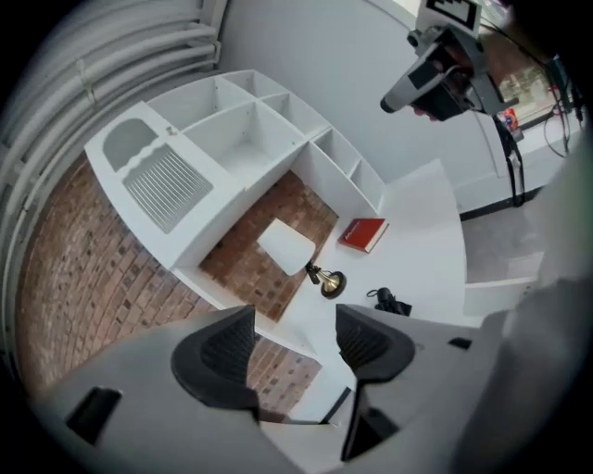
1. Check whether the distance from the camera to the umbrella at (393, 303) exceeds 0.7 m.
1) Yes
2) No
2
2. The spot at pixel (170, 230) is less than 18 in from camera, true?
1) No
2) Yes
2
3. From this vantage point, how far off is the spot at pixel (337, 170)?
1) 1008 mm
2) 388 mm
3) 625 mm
3
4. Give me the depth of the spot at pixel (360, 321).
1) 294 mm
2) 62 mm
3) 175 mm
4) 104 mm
2
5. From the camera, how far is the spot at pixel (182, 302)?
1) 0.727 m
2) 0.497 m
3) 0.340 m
2
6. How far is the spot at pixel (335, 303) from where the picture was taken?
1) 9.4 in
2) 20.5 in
2
